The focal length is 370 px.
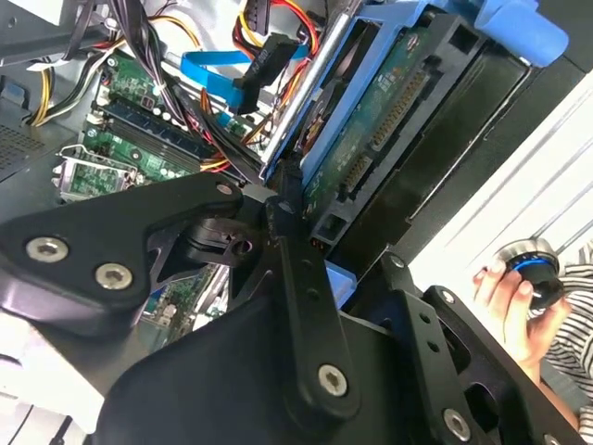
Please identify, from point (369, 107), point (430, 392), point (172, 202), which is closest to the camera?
point (430, 392)

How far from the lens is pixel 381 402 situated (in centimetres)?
7.0

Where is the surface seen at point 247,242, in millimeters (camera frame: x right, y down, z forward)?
(-14, 6, 108)

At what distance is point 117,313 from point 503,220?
43.1cm

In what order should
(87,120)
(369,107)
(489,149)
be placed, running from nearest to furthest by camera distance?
(369,107)
(489,149)
(87,120)

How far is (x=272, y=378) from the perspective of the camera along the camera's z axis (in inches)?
2.59

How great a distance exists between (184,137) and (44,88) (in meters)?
0.118

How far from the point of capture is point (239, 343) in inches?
2.72

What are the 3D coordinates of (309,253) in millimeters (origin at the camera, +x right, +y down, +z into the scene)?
(4, 8, 94)

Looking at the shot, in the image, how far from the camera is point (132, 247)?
0.240 feet

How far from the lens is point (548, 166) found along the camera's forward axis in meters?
0.370

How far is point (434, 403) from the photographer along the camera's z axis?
0.220ft

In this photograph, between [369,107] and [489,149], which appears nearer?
[369,107]

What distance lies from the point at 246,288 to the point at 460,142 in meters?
0.073

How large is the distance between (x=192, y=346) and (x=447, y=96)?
0.088 metres

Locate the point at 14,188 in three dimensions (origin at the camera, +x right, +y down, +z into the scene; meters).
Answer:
(-0.223, -0.026, 0.289)

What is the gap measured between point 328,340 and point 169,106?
25.0cm

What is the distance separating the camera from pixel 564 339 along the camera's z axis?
665mm

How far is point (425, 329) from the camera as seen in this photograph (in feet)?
0.283

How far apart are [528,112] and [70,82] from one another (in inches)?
14.13

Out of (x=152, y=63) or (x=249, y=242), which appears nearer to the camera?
(x=249, y=242)

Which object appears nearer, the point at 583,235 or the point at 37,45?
the point at 37,45

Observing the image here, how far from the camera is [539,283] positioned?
38.7 cm
